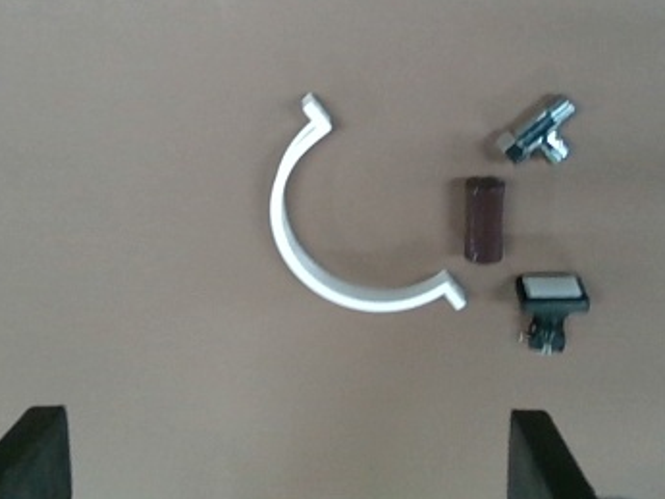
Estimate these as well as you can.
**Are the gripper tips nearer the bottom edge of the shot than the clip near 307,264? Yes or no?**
Yes

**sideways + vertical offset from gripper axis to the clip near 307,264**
12 mm to the left; 48 mm down

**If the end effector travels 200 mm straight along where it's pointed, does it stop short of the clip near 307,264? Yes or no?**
Yes

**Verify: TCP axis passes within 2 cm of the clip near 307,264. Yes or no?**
No

